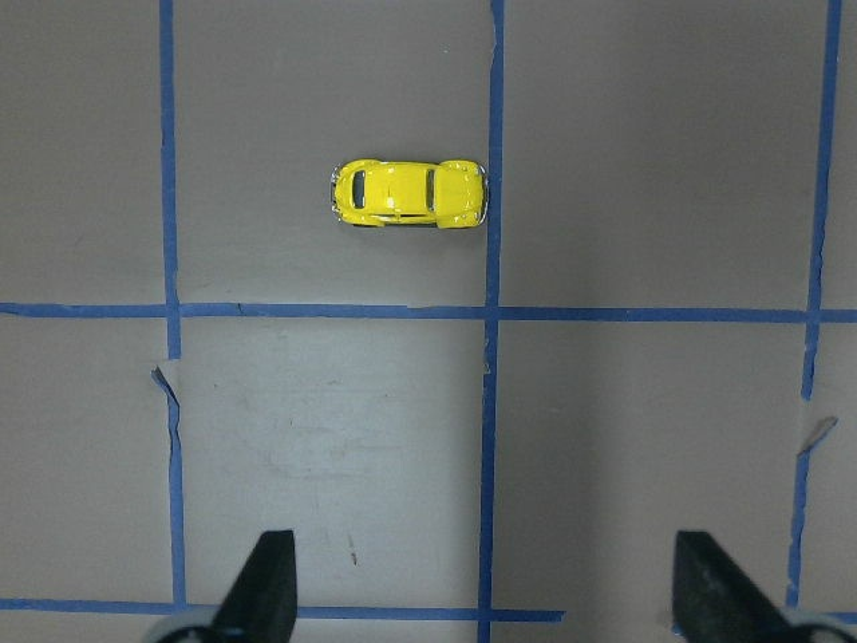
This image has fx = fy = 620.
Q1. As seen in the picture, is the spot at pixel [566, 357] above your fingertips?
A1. yes

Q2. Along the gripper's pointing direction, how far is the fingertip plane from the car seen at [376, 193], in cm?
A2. 28

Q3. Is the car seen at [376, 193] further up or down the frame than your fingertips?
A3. up

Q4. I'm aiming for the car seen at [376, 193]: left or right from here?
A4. left

